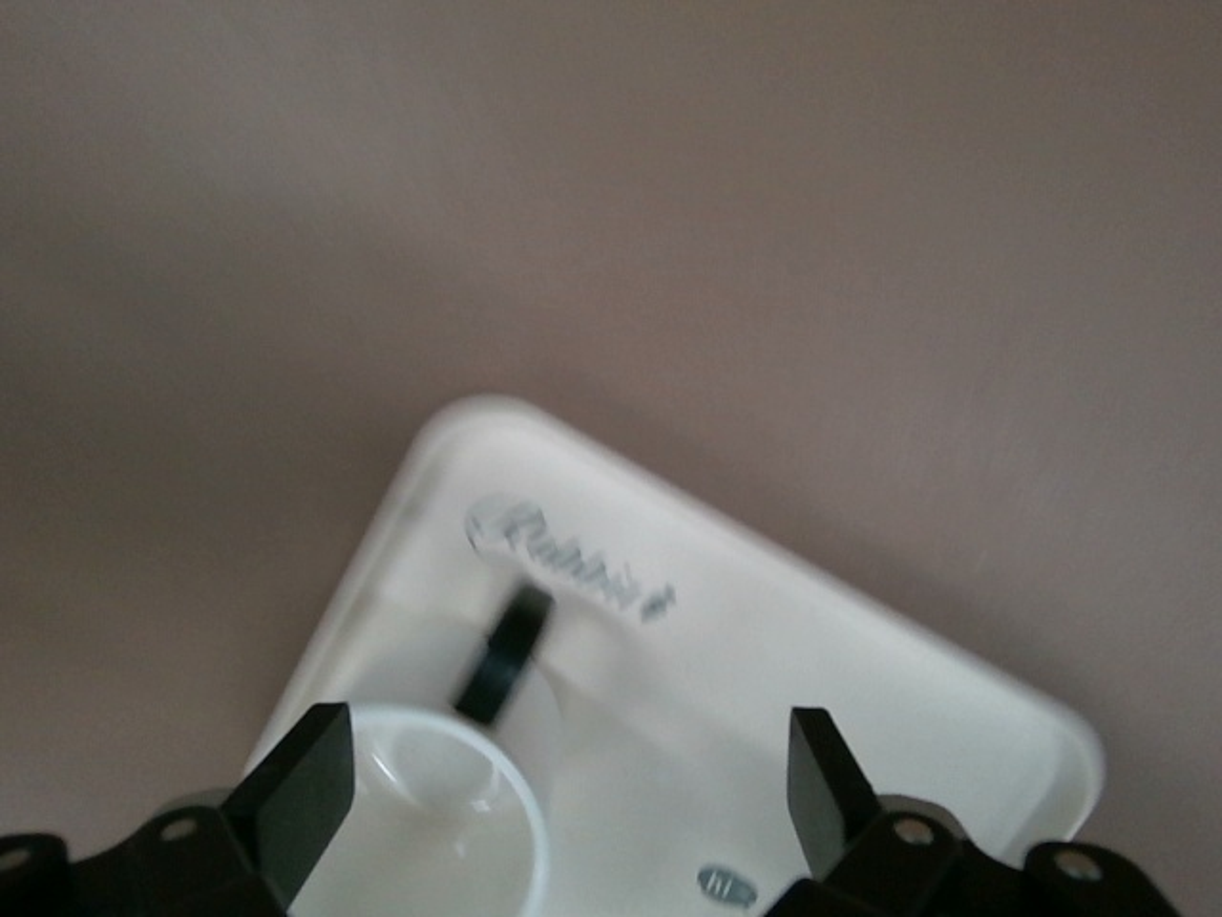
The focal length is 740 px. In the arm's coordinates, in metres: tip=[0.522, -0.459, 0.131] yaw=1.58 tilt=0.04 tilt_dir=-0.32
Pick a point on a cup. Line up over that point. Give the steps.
Cup: pixel (455, 717)
Spot straight below the gripper: (595, 581)
Gap right in the image ≈ -0.039 m
Gap up in the image ≈ -0.021 m
Image right, in the arm's axes = (cos(yaw), sin(yaw)) = (cos(1.58), sin(1.58)) = (-0.009, 1.000)
Image up, in the arm's axes = (-sin(yaw), cos(yaw)) = (-1.000, -0.009)
Move = gap right · image right + gap up · image up = -0.039 · (-0.009, 1.000) + (-0.021) · (-1.000, -0.009) = (0.021, -0.039) m
Target = tip + move = (0.522, -0.459) + (0.021, -0.039) = (0.543, -0.498) m
Distance to move = √(0.021² + (-0.039)²) = 0.044 m
Already lined up (within 0.02 m)? 0.044 ≥ 0.02, so no
